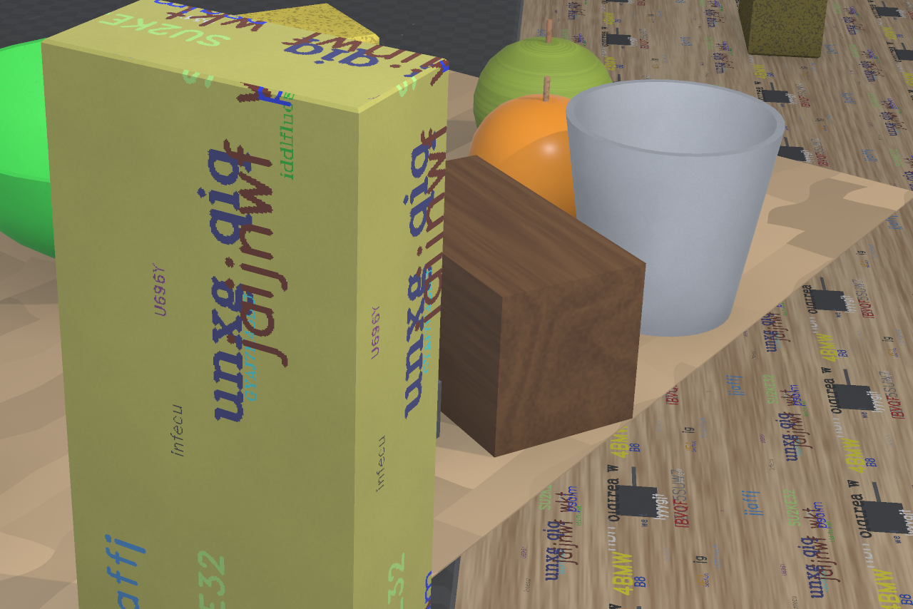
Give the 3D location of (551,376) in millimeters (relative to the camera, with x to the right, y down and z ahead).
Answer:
(31, 23, 609)

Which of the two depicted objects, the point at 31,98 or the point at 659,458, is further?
the point at 659,458

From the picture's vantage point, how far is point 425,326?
445mm

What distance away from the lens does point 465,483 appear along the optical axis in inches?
23.44

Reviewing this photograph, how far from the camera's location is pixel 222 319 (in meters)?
0.43

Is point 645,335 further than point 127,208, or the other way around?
point 645,335

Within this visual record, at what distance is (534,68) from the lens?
80.0 cm

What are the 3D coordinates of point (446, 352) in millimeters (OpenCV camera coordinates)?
(-3, 16, 624)

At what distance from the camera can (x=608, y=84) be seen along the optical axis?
2.339ft

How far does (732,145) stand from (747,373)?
1257 mm

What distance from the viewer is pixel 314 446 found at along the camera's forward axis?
0.43 m

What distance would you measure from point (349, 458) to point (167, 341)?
0.174 ft

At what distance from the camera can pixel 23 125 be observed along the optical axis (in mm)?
786

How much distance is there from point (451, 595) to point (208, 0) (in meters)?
0.58

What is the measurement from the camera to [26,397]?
0.64 m

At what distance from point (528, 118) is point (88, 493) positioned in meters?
0.32
